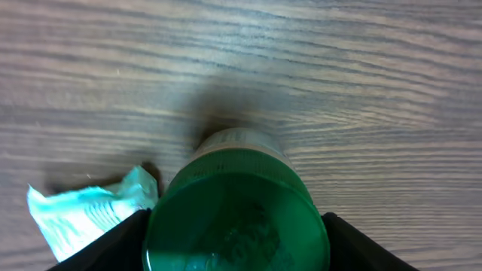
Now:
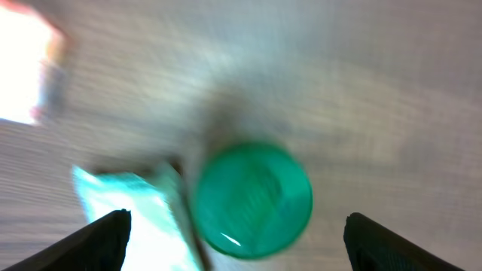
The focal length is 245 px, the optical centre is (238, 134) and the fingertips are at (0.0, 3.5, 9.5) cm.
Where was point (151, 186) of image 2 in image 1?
[117, 199]
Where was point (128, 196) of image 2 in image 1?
[90, 215]
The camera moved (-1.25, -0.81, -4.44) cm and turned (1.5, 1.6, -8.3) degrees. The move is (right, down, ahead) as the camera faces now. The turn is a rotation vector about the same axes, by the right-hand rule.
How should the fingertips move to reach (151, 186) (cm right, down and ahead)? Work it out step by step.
Match in image 1: (117, 199)
Lens distortion: small
Without the rotation = (117, 199) rotated by (-1.5, -1.6, 8.3) degrees = (99, 188)
Disparity in x = 99 - 151 = -52 px
Pixels from centre = 99 - 238 = -139 px
Depth = (focal length * move right - pixels from centre * move ahead) / disparity = (245 * (-1.25) - (-139) * (-4.44)) / (-52) = (-306.25 - 617.16) / (-52) = -923.41 / (-52) = 17.8 cm
Right of the camera = (x - centre x) * depth / focal length = (151 - 238) * 17.8 / 245 = -6.3 cm
Down from the camera = (y - centre y) * depth / focal length = (186 - 134) * 17.8 / 245 = 3.8 cm
Offset = (right, down, depth) - fingertips = (-6.3, 3.8, 17.8) - (0.0, 3.5, 9.5) = (-6.3, 0.3, 8.3) cm
Between the fingers? no
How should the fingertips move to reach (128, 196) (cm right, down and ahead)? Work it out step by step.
Match in image 1: (90, 215)
Lens distortion: small
Without the rotation = (90, 215) rotated by (-1.5, -1.6, 8.3) degrees = (68, 200)
Disparity in x = 68 - 128 = -60 px
Pixels from centre = 68 - 238 = -170 px
Depth = (focal length * move right - pixels from centre * move ahead) / disparity = (245 * (-1.25) - (-170) * (-4.44)) / (-60) = (-306.25 - 754.8) / (-60) = -1061.05 / (-60) = 17.7 cm
Right of the camera = (x - centre x) * depth / focal length = (128 - 238) * 17.7 / 245 = -7.9 cm
Down from the camera = (y - centre y) * depth / focal length = (196 - 134) * 17.7 / 245 = 4.5 cm
Offset = (right, down, depth) - fingertips = (-7.9, 4.5, 17.7) - (0.0, 3.5, 9.5) = (-7.9, 1.0, 8.2) cm
Between the fingers? no
